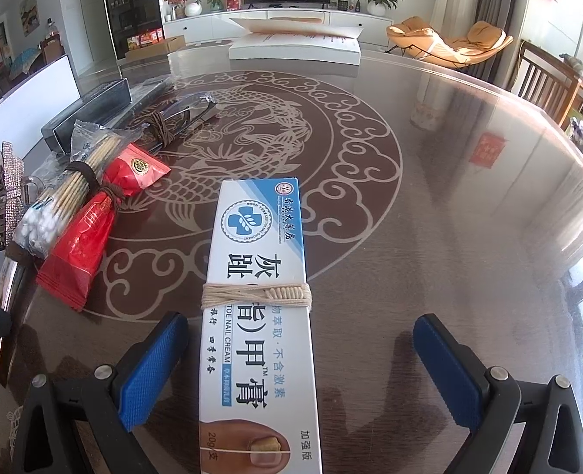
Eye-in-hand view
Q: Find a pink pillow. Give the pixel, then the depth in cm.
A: I'd need a view that shows the pink pillow, and this one doesn't.
